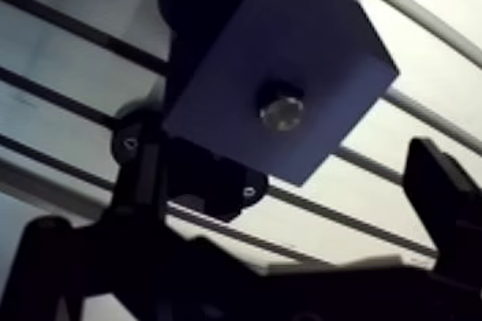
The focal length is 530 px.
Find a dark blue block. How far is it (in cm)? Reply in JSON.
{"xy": [271, 28], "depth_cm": 19.8}
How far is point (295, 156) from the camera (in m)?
0.233
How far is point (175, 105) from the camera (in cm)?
21.9
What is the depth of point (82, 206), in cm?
35.1
